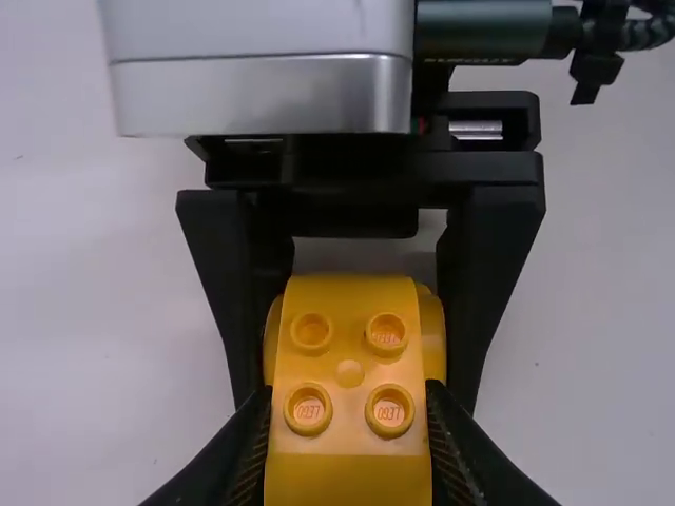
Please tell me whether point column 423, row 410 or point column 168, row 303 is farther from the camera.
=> point column 168, row 303
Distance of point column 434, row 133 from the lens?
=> around 110 mm
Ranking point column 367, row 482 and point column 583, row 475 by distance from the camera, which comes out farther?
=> point column 583, row 475
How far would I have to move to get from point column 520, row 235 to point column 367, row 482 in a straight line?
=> around 68 mm
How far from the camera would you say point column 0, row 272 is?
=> around 191 mm
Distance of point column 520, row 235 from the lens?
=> around 105 mm
